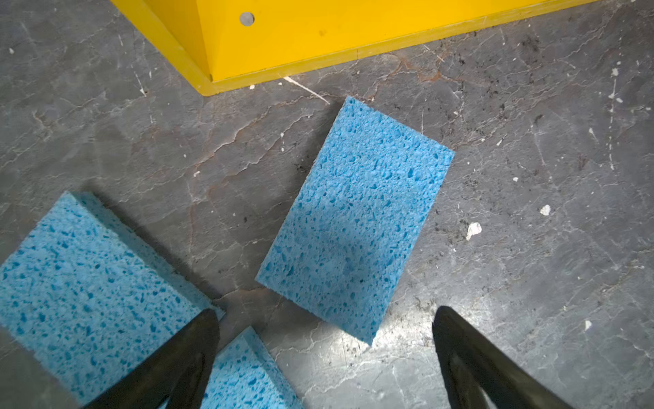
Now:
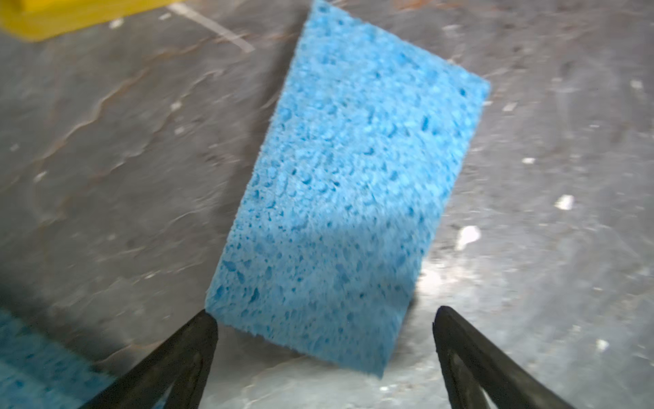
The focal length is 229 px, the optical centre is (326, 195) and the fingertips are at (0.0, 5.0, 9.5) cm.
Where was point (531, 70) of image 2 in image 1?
[512, 119]
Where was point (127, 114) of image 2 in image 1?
[252, 138]
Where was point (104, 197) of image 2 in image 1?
[233, 188]
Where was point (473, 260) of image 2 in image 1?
[478, 248]
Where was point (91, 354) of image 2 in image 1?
[210, 294]
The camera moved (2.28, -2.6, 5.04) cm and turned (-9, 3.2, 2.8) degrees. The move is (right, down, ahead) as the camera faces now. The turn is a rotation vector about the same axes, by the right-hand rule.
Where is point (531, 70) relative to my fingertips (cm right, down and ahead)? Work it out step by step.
Same point in image 1: (512, 119)
Lens distortion: small
Corrected for the turn = (512, 119) rotated by (9, -3.2, -2.8) degrees = (499, 72)
Disparity in x = 499 − 531 = -32 px
Pixels from centre = 499 − 326 = 173 px
Depth = (focal length × move right − pixels from centre × move ahead) / disparity = (229 × 2.28 − 173 × 5.04) / (-32) = (522.12 − 871.92) / (-32) = -349.8 / (-32) = 10.9 cm
Right of the camera ≈ 9.8 cm
Down from the camera ≈ -5.6 cm
Offset = (right, down, depth) − fingertips = (9.8, -5.6, 10.9) − (0.0, 5.0, 9.5) = (9.8, -10.6, 1.4) cm
Between the fingers? no
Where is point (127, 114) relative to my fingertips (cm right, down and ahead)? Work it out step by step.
Same point in image 1: (252, 138)
Lens distortion: small
Corrected for the turn = (252, 138) rotated by (9, -3.2, -2.8) degrees = (229, 101)
Disparity in x = 229 − 127 = 102 px
Pixels from centre = 229 − 326 = -97 px
Depth = (focal length × move right − pixels from centre × move ahead) / disparity = (229 × 2.28 − (-97) × 5.04) / 102 = (522.12 − (-488.88)) / 102 = 1011 / 102 = 9.9 cm
Right of the camera ≈ -8.6 cm
Down from the camera ≈ -3.3 cm
Offset = (right, down, depth) − fingertips = (-8.6, -3.3, 9.9) − (0.0, 5.0, 9.5) = (-8.6, -8.3, 0.4) cm
Between the fingers? no
